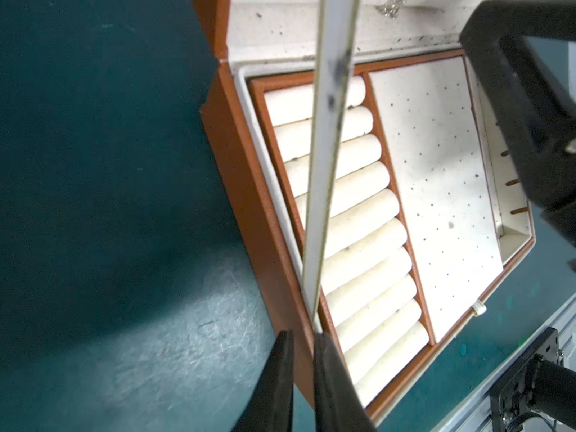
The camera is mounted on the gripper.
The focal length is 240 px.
Which has the larger distance to the camera, pixel (294, 82) or pixel (149, 272)?
Answer:
Pixel (149, 272).
So how far away from us is pixel (180, 275) in this picture in centimeters?
Answer:
About 13.6 cm.
Checking: how far is pixel (315, 175) from my camera right now in centimeters?
Answer:
About 6.1 cm.
Are the camera and pixel (76, 373) more than 7.6 cm apart?
Answer:
Yes.
What's the distance to pixel (422, 303) from the camera position in centimeters?
Answer:
About 13.5 cm.
Estimate the distance between the camera and pixel (411, 350). Use centimeters.
Answer:
About 13.1 cm.
distance from pixel (422, 303) to pixel (76, 373) in centimeters?
Answer:
About 17.5 cm.
